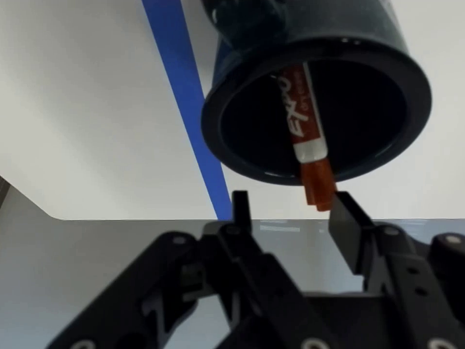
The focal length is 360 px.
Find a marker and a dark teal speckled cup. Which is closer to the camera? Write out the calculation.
Marker: at (301, 109), depth ≈ 18.2 cm
Dark teal speckled cup: at (333, 27), depth ≈ 13.1 cm
Comparison: 13.1 < 18.2
Closer to the camera: dark teal speckled cup
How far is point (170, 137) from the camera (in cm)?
32.7
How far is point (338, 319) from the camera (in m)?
0.087
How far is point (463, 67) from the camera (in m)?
0.241
